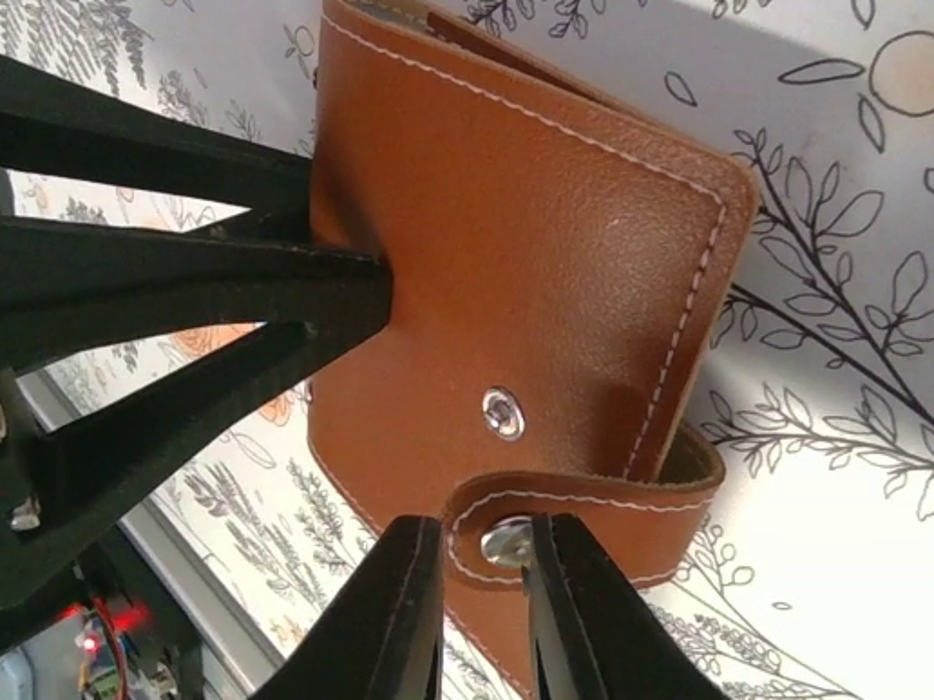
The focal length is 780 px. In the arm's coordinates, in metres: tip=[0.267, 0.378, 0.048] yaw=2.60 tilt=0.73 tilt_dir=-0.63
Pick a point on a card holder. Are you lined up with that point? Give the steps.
Card holder: pixel (549, 216)
Going straight down, the gripper lands at: (501, 551)
Offset right in the image ≈ -0.009 m, ignoring height (the point only appears right of the landing spot because of the viewpoint)
Offset up in the image ≈ 0.037 m
Image right, in the arm's axes = (cos(yaw), sin(yaw)) = (cos(2.60), sin(2.60)) = (-0.857, 0.516)
Image up, in the arm's axes = (-sin(yaw), cos(yaw)) = (-0.516, -0.857)
Move = offset right * image right + offset up * image up = -0.009 * (-0.857, 0.516) + 0.037 * (-0.516, -0.857) = (-0.011, -0.036) m
Goal = tip + move = (0.267, 0.378) + (-0.011, -0.036) = (0.256, 0.342) m
Length of the move = sqrt((-0.011)^2 + (-0.036)^2) = 0.038 m
Lined up (within 0.02 m)? 0.038 >= 0.02, so no
